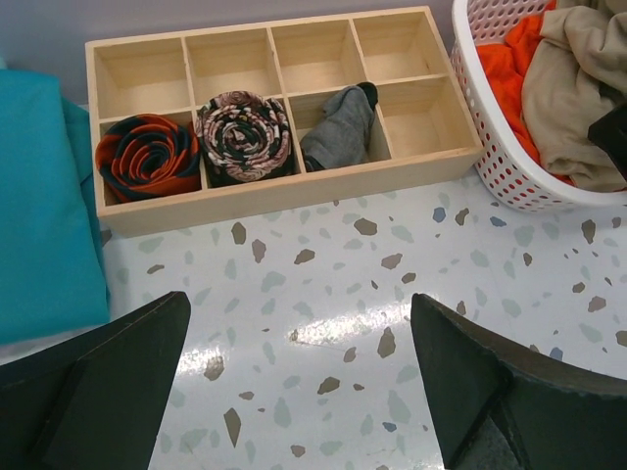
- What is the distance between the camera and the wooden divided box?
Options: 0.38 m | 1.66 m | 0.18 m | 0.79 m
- 0.38 m
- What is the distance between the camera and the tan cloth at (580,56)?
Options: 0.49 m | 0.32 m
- 0.32 m
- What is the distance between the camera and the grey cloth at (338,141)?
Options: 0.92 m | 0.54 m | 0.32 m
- 0.32 m
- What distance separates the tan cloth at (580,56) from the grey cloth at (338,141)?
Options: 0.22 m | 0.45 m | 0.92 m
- 0.22 m
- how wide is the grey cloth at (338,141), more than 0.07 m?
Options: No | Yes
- No
